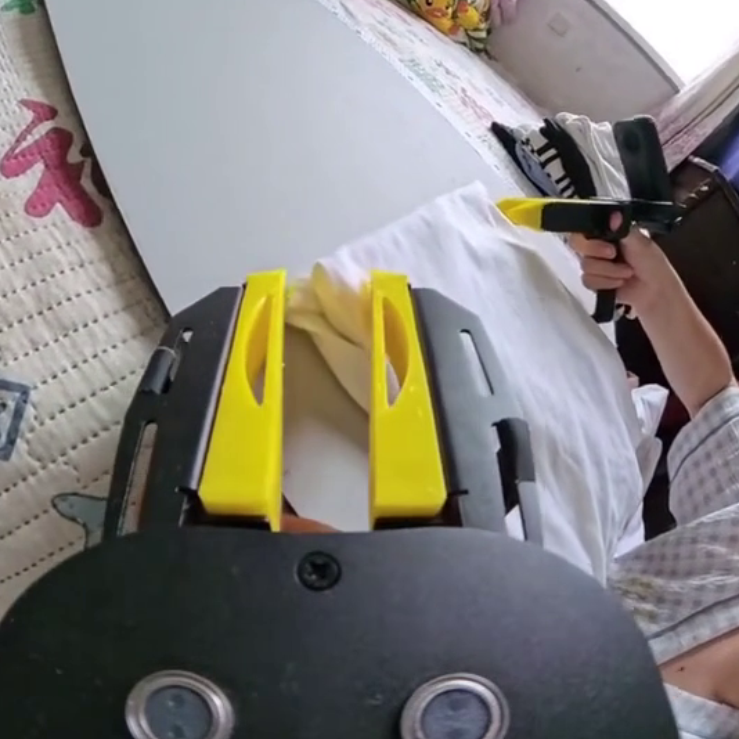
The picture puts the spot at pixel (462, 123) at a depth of 29.0 inches.
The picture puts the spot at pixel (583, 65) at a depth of 71.1 inches.
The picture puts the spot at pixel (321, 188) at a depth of 13.2 inches.
